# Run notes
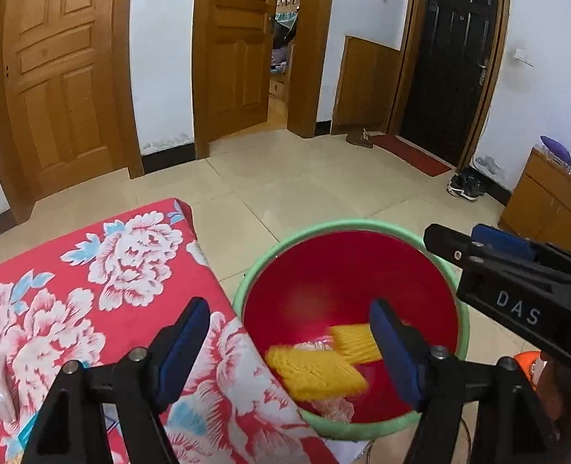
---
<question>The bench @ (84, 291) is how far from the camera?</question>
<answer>192 millimeters</answer>
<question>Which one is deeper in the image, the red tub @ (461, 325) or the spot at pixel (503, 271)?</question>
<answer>the red tub @ (461, 325)</answer>
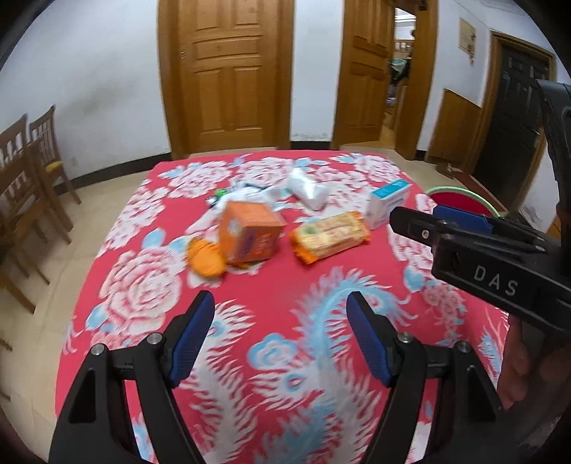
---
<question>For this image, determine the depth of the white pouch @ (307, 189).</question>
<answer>291 millimeters</answer>
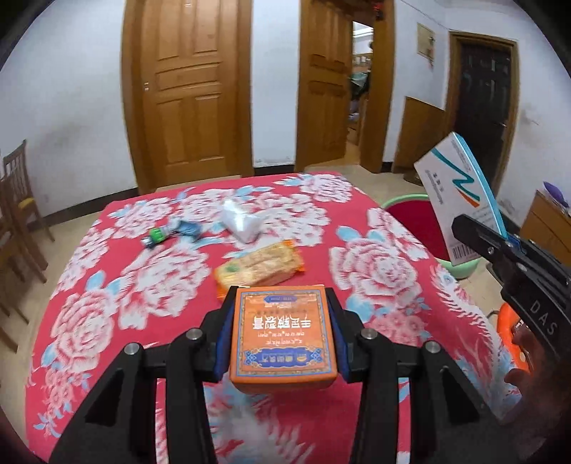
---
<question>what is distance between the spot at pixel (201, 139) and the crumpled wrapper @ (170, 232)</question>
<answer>1635 millimeters</answer>
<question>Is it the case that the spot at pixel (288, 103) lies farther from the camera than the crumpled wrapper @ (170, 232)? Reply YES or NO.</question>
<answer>YES</answer>
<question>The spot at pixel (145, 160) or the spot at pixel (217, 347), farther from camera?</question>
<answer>the spot at pixel (145, 160)</answer>
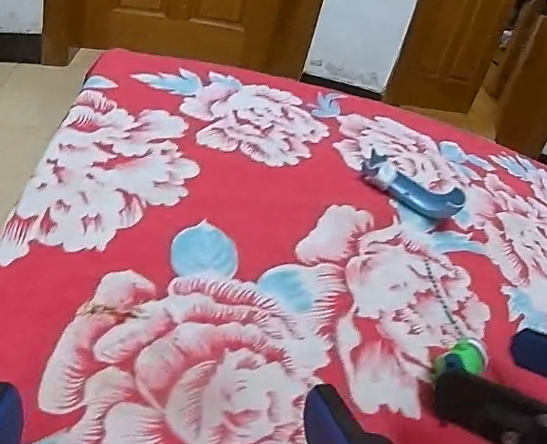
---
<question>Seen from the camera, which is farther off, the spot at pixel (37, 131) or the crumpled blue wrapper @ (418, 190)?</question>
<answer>the spot at pixel (37, 131)</answer>
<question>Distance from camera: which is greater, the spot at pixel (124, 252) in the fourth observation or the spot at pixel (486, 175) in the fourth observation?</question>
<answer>the spot at pixel (486, 175) in the fourth observation</answer>
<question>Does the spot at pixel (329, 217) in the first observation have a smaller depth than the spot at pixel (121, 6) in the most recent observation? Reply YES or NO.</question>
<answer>YES</answer>
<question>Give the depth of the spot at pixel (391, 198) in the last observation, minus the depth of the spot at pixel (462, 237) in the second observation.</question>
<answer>236 millimeters</answer>
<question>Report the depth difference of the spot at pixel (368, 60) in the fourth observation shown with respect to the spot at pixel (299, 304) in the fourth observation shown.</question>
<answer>1501 millimeters</answer>
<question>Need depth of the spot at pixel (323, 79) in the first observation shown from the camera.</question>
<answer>1725 millimeters</answer>
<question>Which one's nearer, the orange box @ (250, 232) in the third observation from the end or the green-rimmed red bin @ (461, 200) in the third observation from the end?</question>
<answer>the orange box</answer>
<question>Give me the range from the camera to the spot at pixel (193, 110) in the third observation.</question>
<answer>1440 millimeters</answer>
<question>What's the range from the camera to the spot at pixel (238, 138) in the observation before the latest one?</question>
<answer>1615 millimeters</answer>
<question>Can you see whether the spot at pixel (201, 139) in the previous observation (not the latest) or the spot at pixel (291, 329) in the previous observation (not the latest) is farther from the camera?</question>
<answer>the spot at pixel (201, 139) in the previous observation (not the latest)</answer>
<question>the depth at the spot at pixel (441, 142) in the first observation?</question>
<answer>2001 millimeters</answer>
